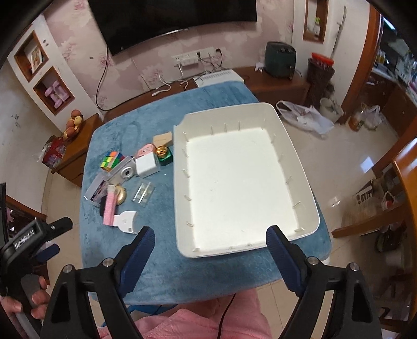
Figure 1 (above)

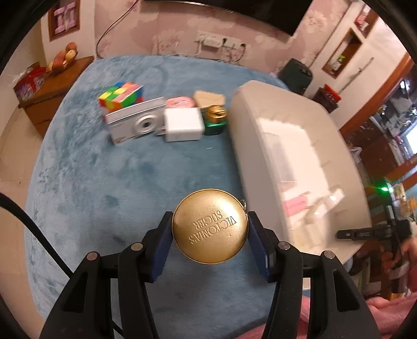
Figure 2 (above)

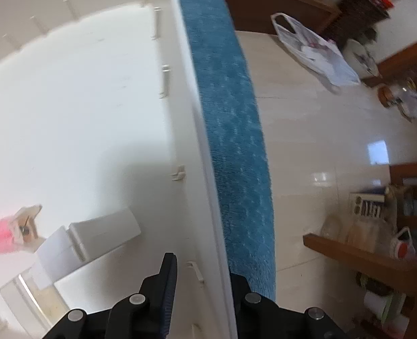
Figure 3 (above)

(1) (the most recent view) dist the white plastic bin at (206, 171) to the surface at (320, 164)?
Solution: 38.9 inches
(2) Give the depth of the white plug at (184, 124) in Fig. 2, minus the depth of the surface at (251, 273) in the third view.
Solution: 4.5 inches
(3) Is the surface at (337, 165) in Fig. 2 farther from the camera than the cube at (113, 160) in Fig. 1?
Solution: no
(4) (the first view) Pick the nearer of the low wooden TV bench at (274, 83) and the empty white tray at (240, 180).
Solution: the empty white tray
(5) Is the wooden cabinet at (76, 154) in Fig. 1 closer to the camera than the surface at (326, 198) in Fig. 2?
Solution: no
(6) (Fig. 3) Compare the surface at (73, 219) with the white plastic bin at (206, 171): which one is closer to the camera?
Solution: the white plastic bin at (206, 171)
